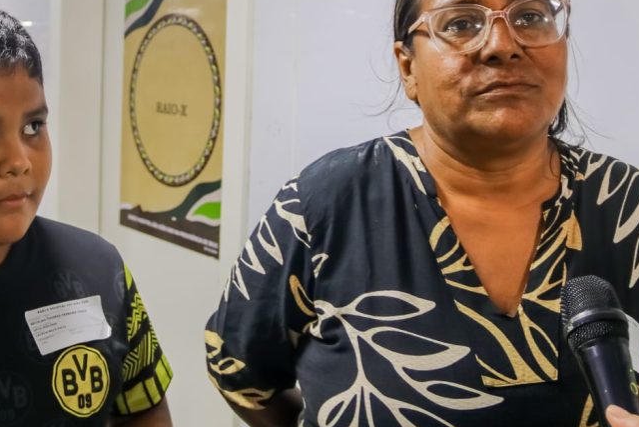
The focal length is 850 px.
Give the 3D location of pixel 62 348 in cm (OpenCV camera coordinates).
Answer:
(-33, 17, 107)

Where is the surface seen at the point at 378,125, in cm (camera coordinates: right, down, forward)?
(13, -20, 190)

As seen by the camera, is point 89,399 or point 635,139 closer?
point 89,399

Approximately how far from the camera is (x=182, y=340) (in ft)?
8.99

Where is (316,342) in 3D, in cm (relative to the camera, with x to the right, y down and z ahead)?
(-1, 19, 127)

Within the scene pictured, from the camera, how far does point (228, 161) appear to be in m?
2.32

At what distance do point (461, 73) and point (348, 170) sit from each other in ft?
0.74

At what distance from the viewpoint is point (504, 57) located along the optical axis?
44.2 inches

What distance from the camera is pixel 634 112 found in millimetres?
1471

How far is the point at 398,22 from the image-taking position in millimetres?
1283

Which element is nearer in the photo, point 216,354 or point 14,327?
point 14,327

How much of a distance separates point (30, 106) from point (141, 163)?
1.96 meters

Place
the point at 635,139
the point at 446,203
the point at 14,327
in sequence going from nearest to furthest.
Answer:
the point at 14,327 → the point at 446,203 → the point at 635,139

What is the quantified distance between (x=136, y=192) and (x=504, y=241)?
6.63 ft

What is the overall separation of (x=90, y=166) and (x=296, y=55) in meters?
1.35

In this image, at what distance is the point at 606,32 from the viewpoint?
1.49m

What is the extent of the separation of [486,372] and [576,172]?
0.32m

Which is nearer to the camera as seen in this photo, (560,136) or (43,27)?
(560,136)

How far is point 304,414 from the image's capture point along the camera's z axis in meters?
1.31

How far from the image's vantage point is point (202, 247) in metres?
2.65

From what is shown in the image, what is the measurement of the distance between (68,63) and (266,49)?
3.83 feet

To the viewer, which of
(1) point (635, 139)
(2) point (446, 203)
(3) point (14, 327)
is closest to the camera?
(3) point (14, 327)

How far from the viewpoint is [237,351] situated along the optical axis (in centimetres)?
135
